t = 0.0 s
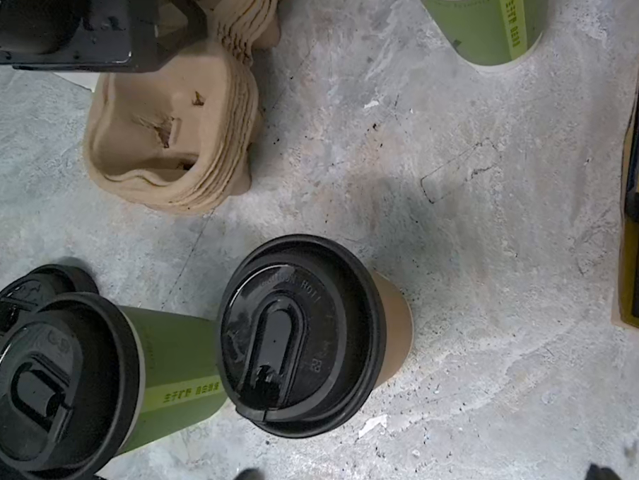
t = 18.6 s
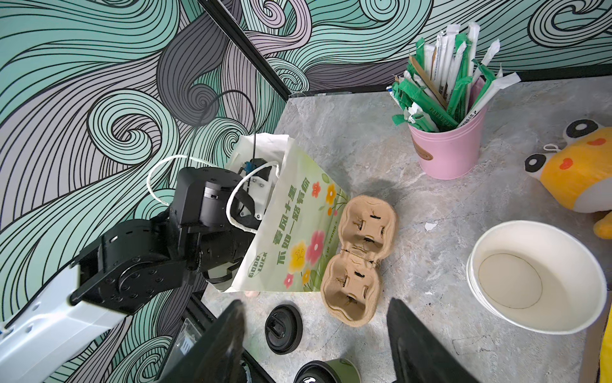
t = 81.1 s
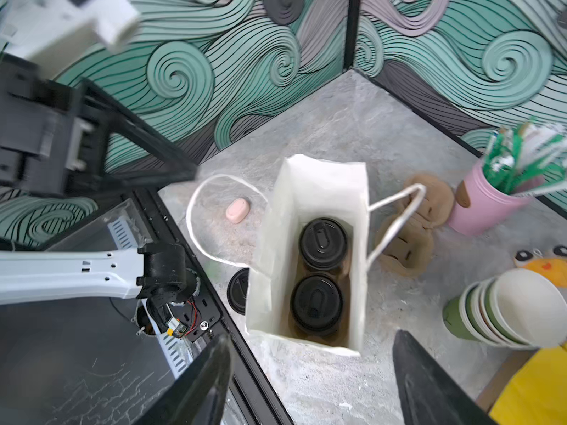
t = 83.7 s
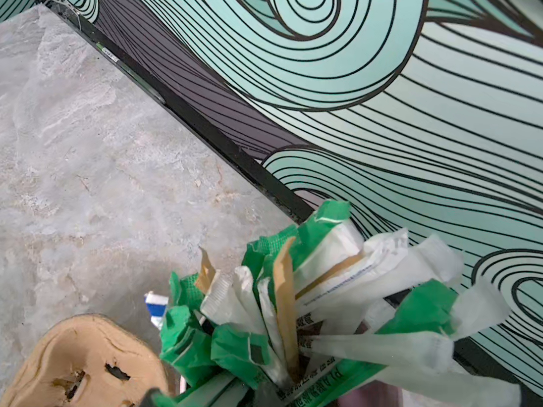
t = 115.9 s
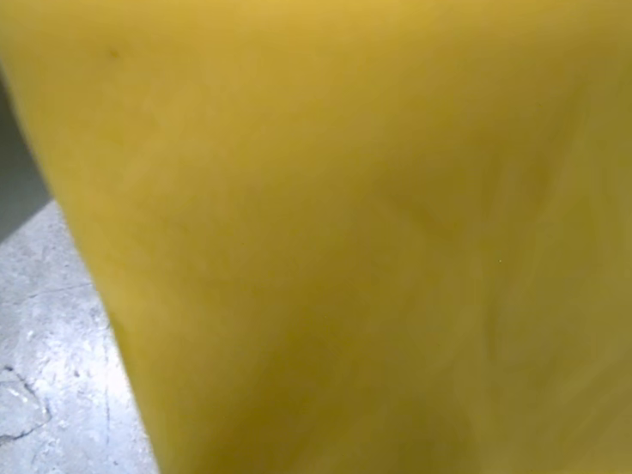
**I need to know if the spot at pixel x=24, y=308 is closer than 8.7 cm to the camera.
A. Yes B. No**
B

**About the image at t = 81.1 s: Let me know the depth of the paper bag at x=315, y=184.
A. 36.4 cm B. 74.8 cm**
A

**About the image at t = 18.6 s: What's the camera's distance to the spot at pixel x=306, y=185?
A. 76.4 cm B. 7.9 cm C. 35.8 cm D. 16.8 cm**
C

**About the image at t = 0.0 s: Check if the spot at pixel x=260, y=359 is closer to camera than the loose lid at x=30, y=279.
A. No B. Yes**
B

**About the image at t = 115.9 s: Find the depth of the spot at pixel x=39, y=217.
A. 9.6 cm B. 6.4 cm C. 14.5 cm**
C

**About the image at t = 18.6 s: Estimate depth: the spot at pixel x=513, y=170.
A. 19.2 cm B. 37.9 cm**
B

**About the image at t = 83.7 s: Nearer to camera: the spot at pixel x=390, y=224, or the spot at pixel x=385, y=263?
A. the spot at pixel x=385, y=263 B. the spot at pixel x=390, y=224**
A

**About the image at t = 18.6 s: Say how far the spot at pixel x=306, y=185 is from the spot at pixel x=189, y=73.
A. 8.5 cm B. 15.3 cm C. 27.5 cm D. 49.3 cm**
D

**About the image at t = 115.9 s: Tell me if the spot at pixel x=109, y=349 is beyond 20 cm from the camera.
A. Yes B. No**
B

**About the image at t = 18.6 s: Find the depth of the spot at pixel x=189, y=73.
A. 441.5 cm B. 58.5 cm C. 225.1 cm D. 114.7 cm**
B

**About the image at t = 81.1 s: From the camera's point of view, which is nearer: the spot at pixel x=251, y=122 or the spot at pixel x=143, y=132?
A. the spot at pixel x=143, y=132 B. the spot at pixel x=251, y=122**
A

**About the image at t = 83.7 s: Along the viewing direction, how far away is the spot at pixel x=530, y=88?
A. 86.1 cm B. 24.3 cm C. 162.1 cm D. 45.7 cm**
B

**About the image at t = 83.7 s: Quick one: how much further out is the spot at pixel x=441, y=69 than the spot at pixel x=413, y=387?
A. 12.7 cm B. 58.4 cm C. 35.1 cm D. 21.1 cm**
A

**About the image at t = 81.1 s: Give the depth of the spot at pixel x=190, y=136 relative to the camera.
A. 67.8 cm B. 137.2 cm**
A

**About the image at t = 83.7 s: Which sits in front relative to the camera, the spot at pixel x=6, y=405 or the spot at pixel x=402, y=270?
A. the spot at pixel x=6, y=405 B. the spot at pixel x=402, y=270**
B

